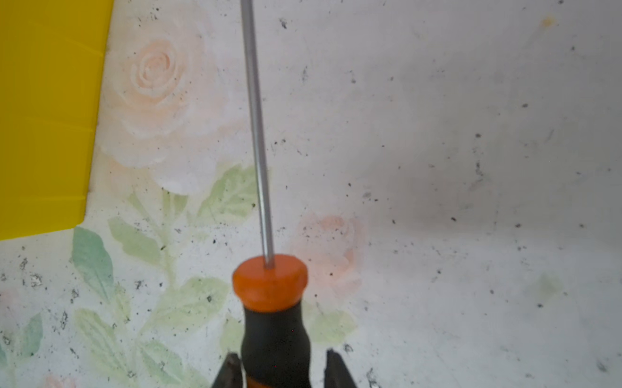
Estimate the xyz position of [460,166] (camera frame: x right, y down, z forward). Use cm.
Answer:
(7.2, -1.2, 16.1)

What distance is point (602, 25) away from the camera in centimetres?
14.7

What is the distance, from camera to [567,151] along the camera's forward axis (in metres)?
0.152

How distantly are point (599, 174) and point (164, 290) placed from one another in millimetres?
234

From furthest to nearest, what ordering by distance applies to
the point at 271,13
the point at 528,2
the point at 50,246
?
the point at 50,246, the point at 271,13, the point at 528,2

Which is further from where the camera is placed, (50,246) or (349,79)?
(50,246)

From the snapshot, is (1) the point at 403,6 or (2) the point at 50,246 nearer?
(1) the point at 403,6

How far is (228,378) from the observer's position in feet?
0.257

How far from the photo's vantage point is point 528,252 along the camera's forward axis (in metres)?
0.158

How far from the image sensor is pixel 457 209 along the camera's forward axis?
0.532ft

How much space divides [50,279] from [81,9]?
0.570 ft

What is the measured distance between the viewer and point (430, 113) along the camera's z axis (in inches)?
6.37

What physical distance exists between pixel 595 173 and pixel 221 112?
0.605 ft

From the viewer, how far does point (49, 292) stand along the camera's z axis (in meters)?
0.216

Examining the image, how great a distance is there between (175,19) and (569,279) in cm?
24.3

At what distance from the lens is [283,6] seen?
0.172 m

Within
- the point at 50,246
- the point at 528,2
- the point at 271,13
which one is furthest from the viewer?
the point at 50,246

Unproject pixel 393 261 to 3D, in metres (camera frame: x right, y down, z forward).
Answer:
(0.042, 0.033, 0.170)

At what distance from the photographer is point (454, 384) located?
168 mm

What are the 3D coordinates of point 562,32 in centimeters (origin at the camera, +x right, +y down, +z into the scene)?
(11.1, -6.7, 15.0)

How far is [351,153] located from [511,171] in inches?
2.93

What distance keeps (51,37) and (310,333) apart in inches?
8.10
